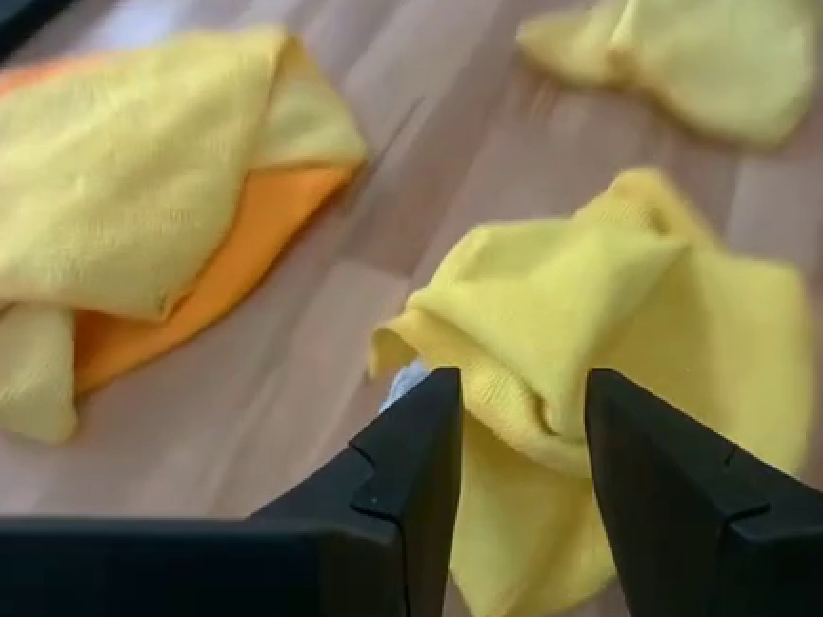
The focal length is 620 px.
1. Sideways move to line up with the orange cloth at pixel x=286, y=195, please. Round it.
10 centimeters to the left
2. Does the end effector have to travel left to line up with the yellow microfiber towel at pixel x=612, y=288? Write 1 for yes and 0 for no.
0
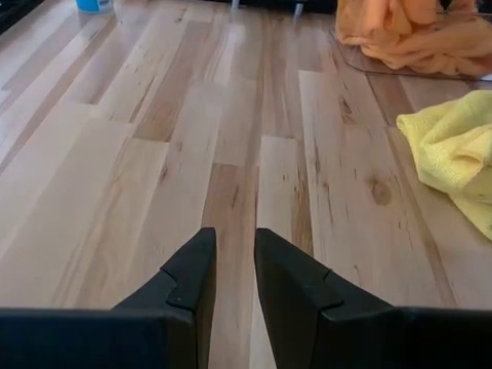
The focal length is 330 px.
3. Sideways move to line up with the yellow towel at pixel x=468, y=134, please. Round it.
18 centimeters to the right
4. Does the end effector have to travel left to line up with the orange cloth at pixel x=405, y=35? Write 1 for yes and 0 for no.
0
